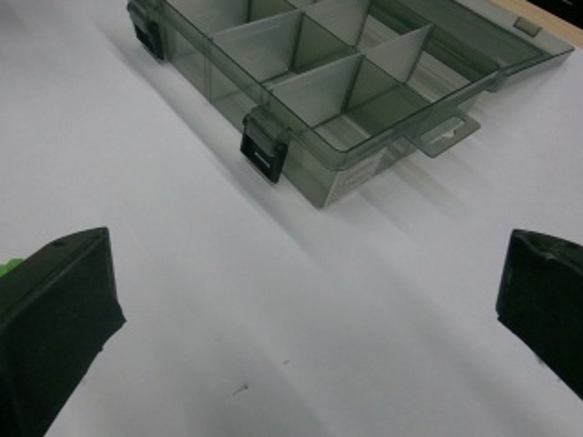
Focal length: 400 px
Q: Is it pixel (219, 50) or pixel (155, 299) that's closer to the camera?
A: pixel (155, 299)
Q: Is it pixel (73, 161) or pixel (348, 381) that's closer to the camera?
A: pixel (348, 381)
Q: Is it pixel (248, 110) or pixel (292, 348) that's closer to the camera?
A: pixel (292, 348)
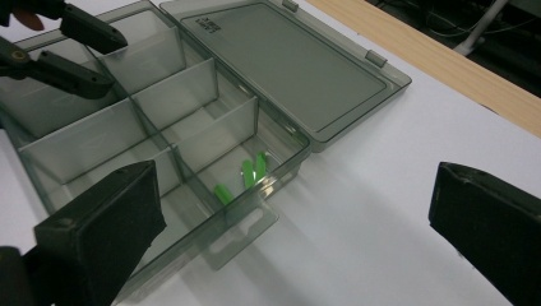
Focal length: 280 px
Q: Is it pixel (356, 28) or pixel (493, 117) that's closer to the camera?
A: pixel (493, 117)
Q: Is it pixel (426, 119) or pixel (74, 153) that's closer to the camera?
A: pixel (74, 153)
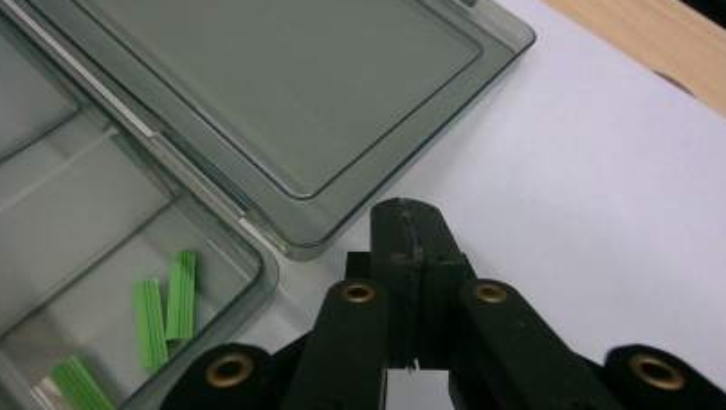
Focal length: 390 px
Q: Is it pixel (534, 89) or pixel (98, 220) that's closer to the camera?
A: pixel (98, 220)
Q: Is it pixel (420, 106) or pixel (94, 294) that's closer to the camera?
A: pixel (94, 294)
